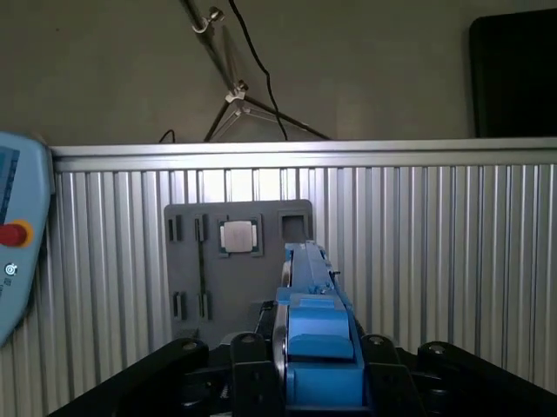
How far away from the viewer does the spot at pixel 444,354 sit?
0.10 m
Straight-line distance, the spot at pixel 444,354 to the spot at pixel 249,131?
1.18 m
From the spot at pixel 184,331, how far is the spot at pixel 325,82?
1.07 m
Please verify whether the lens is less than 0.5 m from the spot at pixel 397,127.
no
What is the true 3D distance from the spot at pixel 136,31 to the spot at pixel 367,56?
0.88 m
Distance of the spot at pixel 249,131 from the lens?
1.22 m
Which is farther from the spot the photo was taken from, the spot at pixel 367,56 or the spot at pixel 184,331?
the spot at pixel 367,56
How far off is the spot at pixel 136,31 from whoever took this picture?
1.28 m
